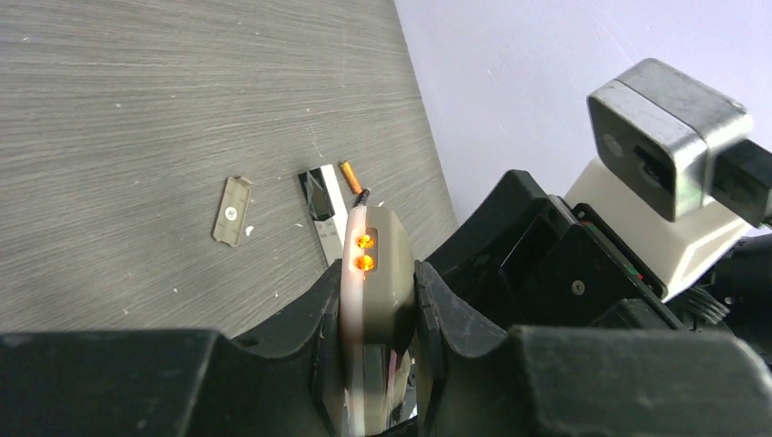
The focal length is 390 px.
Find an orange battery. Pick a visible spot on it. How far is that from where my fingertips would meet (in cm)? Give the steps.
Where the fingertips would meet: pixel (377, 268), depth ≈ 14.9 cm
Orange battery: pixel (355, 186), depth ≈ 48.6 cm
Ahead = object depth - fingertip depth = 48.6 - 14.9 = 33.7 cm
Right of the fingertips ≈ -3.5 cm
Down from the fingertips ≈ -6.0 cm
Total distance = √(ahead² + right² + down²) = √(33.7² + (-3.5)² + (-6.0)²) = 34.4 cm
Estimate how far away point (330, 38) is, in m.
0.512
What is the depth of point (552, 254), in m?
0.168
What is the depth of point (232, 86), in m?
0.354
